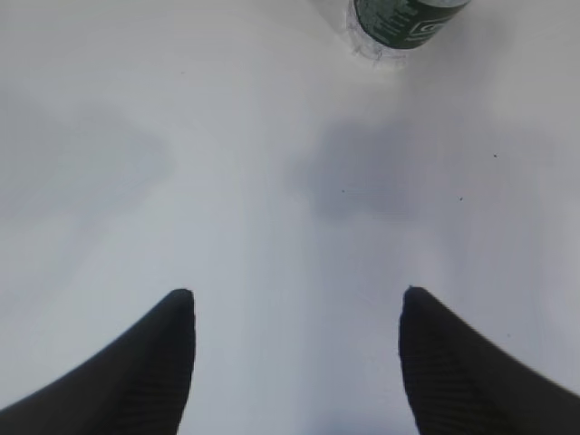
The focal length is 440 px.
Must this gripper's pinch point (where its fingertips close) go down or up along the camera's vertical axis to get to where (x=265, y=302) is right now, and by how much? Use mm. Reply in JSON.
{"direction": "down", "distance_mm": 33}

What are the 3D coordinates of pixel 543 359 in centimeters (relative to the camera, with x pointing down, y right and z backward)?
(11.0, 17.7, -31.5)

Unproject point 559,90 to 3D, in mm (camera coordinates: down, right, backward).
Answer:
(-83, 198, -330)

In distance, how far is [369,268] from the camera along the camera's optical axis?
0.302 metres

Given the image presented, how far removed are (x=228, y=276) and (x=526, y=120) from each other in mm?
239

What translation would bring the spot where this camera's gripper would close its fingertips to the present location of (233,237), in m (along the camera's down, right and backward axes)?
(-0.009, -0.039, -0.171)

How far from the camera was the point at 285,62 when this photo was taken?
0.304m

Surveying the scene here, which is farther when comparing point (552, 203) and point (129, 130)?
point (552, 203)

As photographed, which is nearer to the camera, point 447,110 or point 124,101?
point 124,101

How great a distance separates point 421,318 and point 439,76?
0.257 meters

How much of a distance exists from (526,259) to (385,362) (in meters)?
0.125

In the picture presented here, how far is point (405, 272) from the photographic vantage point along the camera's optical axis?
305 millimetres

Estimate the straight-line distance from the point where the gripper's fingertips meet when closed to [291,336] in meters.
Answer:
0.180

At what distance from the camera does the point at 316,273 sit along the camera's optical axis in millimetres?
297

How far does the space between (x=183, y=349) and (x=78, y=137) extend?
22.0 centimetres

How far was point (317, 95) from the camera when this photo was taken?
1.001ft

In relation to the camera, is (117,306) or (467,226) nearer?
(117,306)

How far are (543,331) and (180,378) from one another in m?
0.297

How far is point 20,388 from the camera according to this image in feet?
0.881

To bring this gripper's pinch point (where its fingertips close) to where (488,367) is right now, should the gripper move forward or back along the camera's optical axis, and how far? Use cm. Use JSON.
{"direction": "back", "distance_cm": 4.0}

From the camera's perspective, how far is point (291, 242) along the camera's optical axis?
29.6 centimetres

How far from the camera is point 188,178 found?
0.290 meters

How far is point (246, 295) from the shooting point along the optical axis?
0.290m

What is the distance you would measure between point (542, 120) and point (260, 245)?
22.3cm

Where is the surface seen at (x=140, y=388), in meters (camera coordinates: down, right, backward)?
(0.033, -0.027, -0.081)
